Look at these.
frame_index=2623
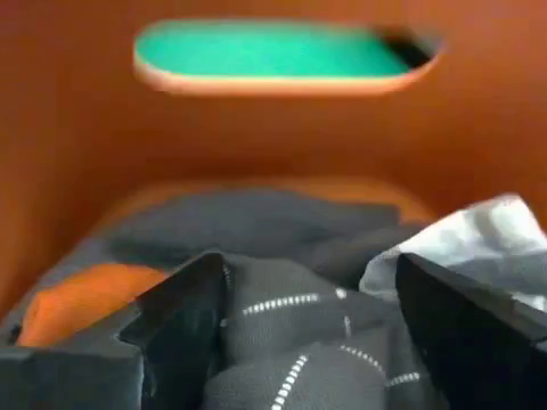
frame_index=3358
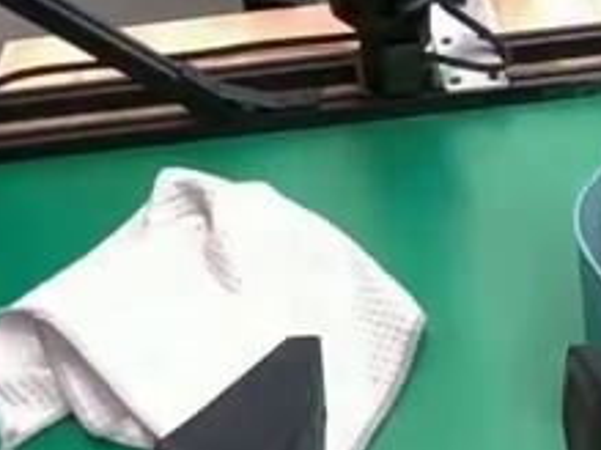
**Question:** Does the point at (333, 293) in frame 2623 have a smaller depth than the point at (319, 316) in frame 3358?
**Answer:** Yes.

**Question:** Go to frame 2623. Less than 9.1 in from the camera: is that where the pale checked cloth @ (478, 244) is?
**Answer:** Yes.

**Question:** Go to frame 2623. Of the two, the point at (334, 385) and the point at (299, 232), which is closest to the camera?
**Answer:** point at (334, 385)

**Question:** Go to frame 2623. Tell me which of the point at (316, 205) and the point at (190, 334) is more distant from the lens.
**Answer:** point at (316, 205)

